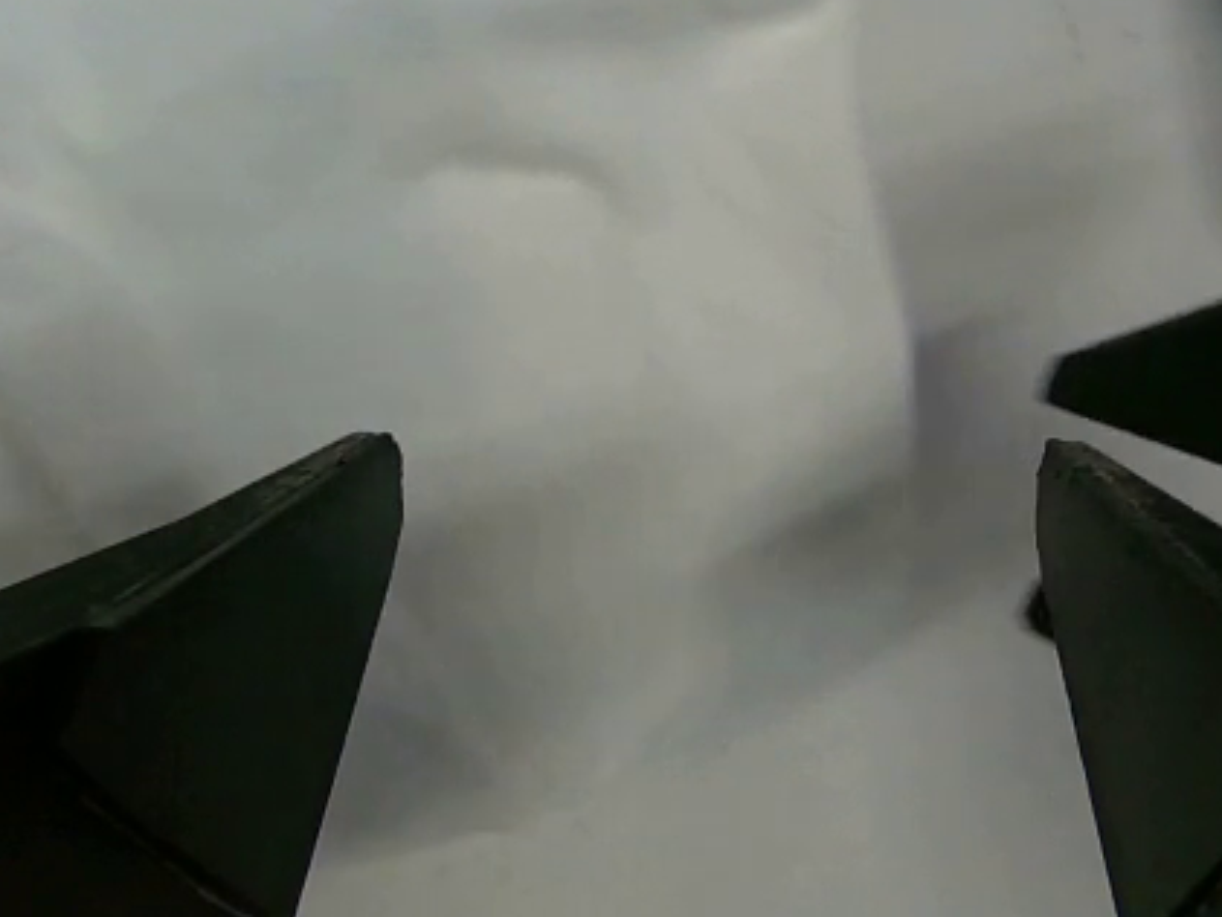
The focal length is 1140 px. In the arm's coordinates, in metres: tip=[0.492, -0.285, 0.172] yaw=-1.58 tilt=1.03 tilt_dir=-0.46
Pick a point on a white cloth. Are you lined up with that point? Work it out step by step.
White cloth: at (274, 134)
Going straight down, the gripper lands at: (358, 403)
Offset right in the picture ≈ -0.021 m
Offset up in the picture ≈ 0.063 m
Picture right, in the arm's axes = (cos(yaw), sin(yaw)) = (cos(-1.58), sin(-1.58)) = (-0.009, -1.000)
Picture up, in the arm's axes = (-sin(yaw), cos(yaw)) = (1.000, -0.009)
Move = offset right × picture right + offset up × picture up = -0.021 × (-0.009, -1.000) + 0.063 × (1.000, -0.009) = (0.063, 0.020) m
New position = tip + move = (0.492, -0.285) + (0.063, 0.020) = (0.555, -0.265) m
Length of the move = √(0.063² + 0.020²) = 0.066 m
Lined up (within 0.02 m)? 0.066 ≥ 0.02, so no
